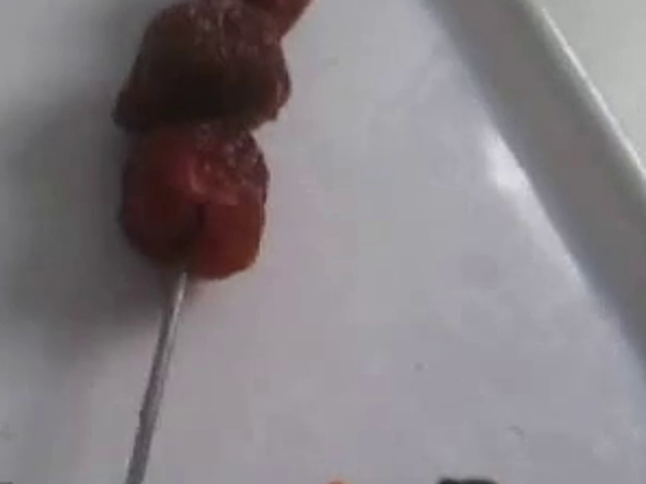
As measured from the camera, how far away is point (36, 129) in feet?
0.630

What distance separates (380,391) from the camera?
0.197m

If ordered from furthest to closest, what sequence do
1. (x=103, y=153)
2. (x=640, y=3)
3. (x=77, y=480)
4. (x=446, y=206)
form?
1. (x=640, y=3)
2. (x=446, y=206)
3. (x=103, y=153)
4. (x=77, y=480)

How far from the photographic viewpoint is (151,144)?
0.585 ft

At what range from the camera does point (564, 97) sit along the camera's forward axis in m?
0.230

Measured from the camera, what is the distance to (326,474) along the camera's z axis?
187 mm

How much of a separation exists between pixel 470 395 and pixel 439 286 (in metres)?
0.022

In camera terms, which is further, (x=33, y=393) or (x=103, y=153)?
(x=103, y=153)

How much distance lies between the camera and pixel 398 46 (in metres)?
0.227

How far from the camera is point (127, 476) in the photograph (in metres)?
0.175

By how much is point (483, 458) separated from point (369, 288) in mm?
37

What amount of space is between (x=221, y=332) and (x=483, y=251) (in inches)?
2.25

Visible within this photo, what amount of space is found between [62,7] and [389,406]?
0.097 m

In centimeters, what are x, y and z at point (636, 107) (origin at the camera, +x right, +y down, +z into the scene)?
(6.8, -2.9, 24.6)

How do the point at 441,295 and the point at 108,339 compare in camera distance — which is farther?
the point at 441,295

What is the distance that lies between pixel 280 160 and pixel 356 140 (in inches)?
0.68

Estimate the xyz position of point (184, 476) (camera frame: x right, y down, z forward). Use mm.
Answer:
(-23, 39, 178)

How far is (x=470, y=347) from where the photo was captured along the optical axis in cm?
20.7

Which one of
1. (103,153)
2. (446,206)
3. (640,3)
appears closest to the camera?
(103,153)

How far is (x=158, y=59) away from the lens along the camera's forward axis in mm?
181

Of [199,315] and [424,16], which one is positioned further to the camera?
[424,16]

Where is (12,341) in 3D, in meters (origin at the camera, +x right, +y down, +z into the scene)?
(-0.052, 0.017, 0.176)
